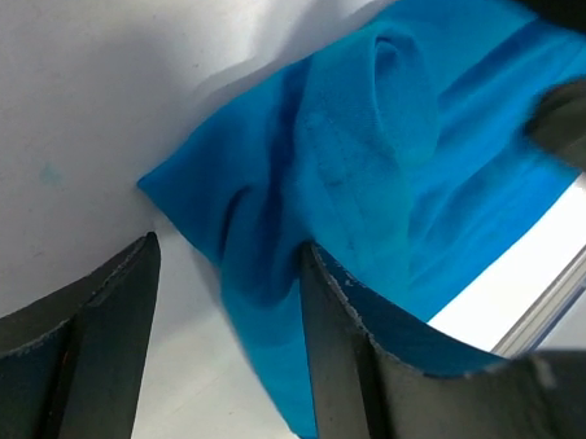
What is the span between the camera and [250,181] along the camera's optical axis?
0.14 meters

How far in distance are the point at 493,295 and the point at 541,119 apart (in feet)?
1.00

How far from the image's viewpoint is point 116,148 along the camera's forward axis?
12.8cm

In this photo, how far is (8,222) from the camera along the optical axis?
0.386 feet

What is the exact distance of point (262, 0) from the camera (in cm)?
13.6

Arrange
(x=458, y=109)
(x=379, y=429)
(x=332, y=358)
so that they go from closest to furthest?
(x=379, y=429) < (x=332, y=358) < (x=458, y=109)

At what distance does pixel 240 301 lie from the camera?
157mm

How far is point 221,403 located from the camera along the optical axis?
214 mm

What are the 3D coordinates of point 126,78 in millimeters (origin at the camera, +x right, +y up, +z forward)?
(-41, 35, 121)

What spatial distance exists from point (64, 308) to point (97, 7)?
0.220ft

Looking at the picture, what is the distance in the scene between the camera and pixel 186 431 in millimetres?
208

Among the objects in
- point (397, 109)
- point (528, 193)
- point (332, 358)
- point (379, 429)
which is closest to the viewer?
point (379, 429)

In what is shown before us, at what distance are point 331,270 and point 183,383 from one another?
0.10m

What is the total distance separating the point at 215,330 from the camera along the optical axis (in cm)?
19.0

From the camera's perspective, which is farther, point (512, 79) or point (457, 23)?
point (512, 79)

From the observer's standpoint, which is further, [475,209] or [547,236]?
[547,236]

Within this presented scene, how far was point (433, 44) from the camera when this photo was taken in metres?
0.17

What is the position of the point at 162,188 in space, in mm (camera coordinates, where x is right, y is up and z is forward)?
(-36, 9, 137)

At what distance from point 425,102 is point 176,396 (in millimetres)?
141

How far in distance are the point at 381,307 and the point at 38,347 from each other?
2.34 inches

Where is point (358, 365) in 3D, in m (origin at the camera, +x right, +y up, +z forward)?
(0.009, -0.020, 0.073)

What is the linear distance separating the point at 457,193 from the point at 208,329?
12.5cm

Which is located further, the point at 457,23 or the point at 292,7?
the point at 457,23
